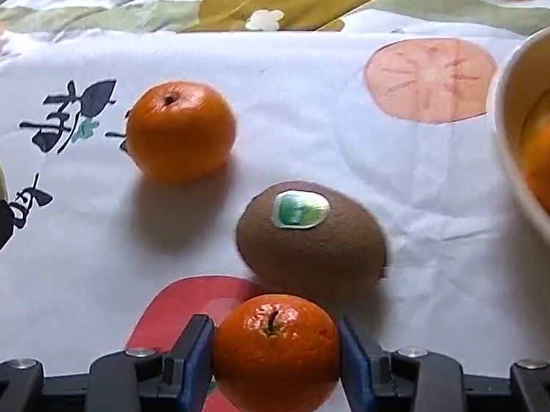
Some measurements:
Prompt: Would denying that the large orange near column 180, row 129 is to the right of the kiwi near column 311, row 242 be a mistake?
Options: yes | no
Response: no

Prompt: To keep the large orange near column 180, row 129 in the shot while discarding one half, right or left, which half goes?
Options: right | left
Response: right

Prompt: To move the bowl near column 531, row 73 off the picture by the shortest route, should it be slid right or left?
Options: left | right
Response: right

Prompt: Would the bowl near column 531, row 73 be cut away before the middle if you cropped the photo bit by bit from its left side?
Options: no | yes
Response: no

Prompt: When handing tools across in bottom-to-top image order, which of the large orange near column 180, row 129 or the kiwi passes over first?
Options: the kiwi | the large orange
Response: the kiwi

